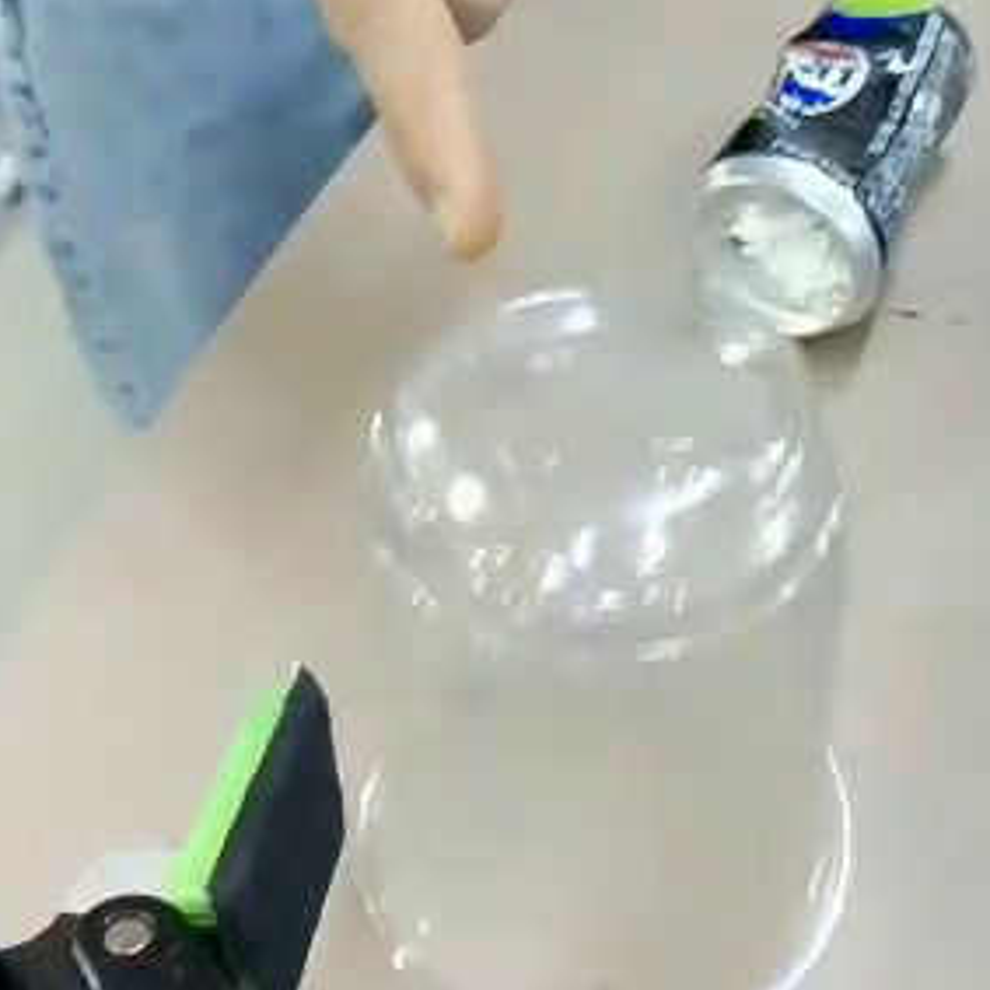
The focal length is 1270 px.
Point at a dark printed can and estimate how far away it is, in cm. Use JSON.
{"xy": [806, 197], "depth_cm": 31.6}
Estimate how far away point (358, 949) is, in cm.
22.7
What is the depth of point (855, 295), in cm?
32.3
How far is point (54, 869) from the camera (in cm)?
23.2
